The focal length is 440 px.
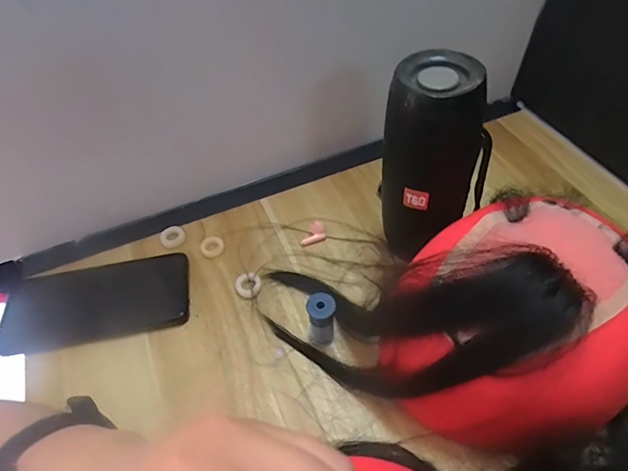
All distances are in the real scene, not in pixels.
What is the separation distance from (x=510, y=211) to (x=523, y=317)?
7.6 centimetres

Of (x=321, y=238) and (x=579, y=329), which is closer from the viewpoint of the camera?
(x=579, y=329)

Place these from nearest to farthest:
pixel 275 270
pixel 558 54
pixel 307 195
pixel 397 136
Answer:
pixel 397 136 → pixel 275 270 → pixel 307 195 → pixel 558 54

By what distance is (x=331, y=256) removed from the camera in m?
0.422

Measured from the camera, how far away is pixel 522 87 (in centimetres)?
56.2

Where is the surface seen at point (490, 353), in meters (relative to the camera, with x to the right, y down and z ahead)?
(0.101, 0.068, 0.251)

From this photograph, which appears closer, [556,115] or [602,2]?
[602,2]

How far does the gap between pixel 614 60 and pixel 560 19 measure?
0.091 m

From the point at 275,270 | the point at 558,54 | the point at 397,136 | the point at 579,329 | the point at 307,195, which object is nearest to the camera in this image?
the point at 579,329

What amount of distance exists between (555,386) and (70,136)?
328 mm

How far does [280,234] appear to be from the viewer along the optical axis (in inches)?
17.49

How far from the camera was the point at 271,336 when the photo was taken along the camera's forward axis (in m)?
0.374

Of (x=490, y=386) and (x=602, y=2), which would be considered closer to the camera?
(x=490, y=386)

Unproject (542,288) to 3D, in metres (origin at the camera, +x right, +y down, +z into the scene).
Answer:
(0.128, 0.030, 0.245)

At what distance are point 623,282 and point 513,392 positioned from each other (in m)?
0.092

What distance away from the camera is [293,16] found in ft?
1.088

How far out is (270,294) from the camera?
1.311ft

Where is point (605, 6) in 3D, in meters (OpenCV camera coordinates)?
(0.343, -0.270, 0.515)

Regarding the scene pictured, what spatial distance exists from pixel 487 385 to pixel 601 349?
66 mm

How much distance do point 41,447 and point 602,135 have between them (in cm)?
67.6

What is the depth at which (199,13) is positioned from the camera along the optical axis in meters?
0.241

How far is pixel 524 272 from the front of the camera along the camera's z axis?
248 mm

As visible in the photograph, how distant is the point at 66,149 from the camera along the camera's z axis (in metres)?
0.297
